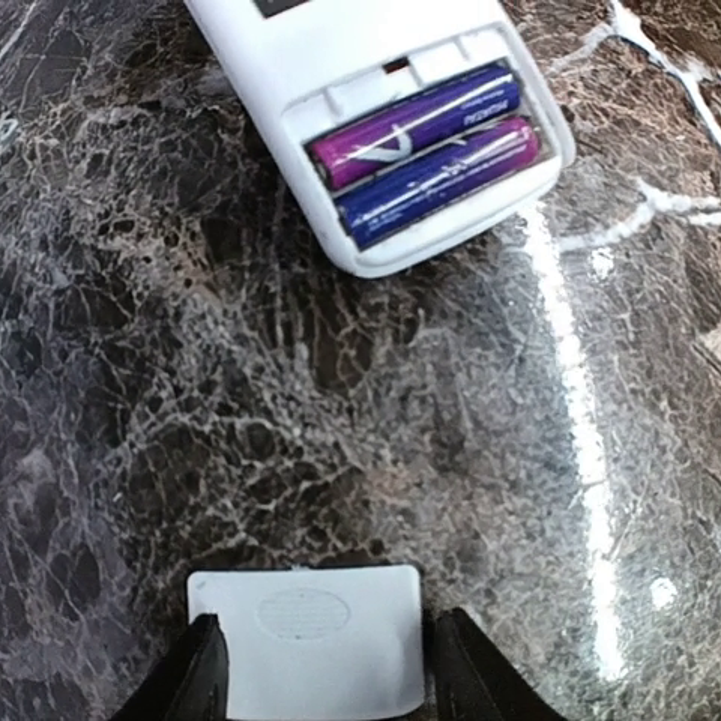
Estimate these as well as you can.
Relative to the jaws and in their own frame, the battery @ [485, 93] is 2.8 centimetres right, 9.9 centimetres up and 3.4 centimetres forward.
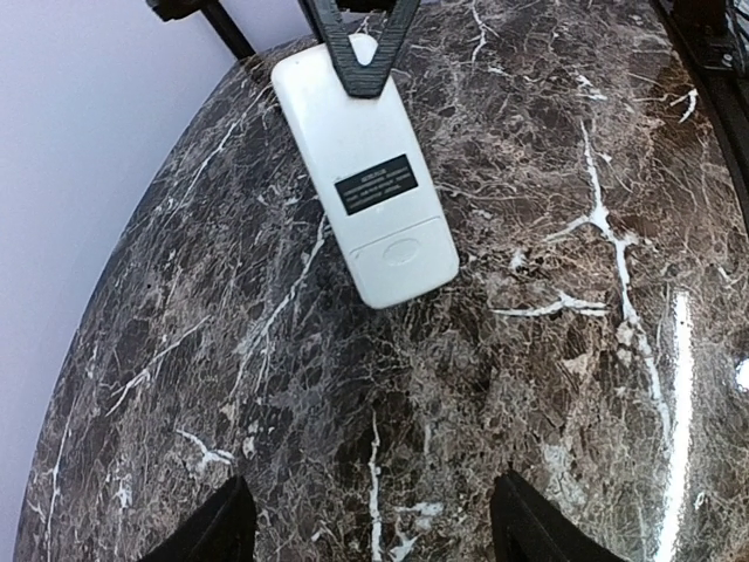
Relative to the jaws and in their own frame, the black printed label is 0.7 centimetres right, 5.6 centimetres up and 12.5 centimetres forward.
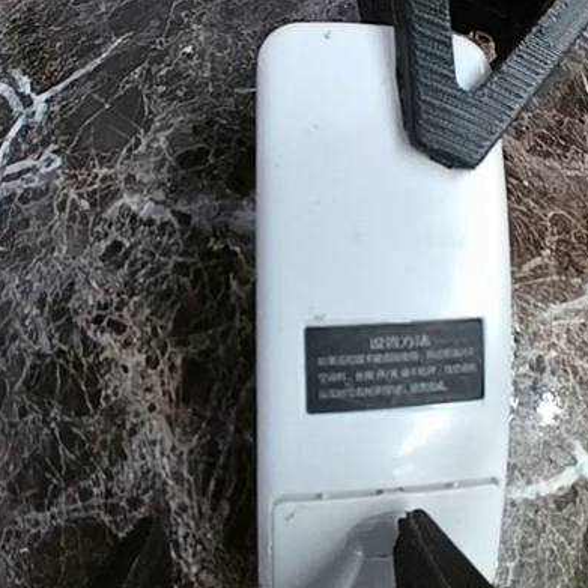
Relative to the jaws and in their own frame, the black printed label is 2.7 centimetres right, 3.1 centimetres up and 1.8 centimetres forward.
